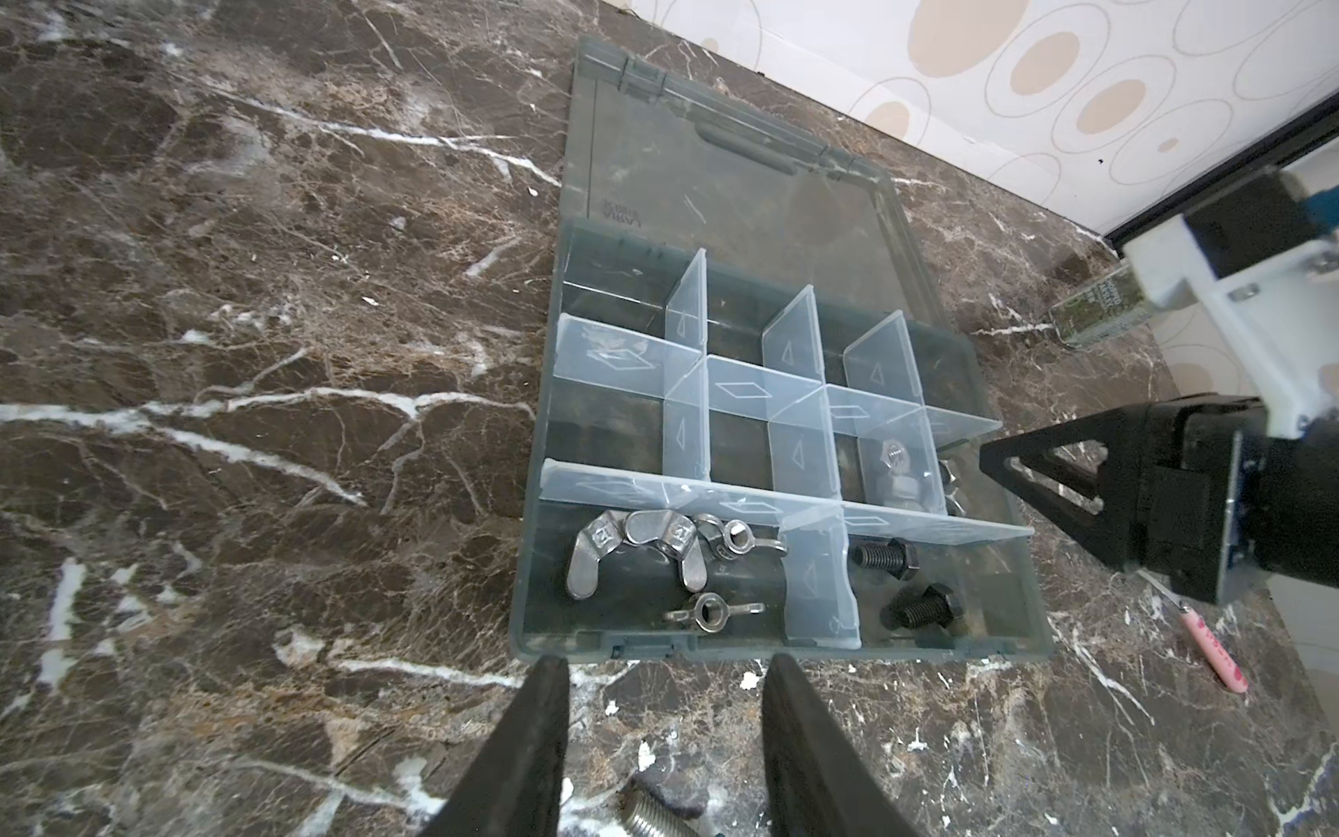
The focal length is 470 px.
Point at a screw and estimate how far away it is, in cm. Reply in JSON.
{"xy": [936, 608], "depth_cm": 28.2}
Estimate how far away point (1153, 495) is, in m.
0.19
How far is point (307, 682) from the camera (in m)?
0.18
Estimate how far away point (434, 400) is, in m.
0.23
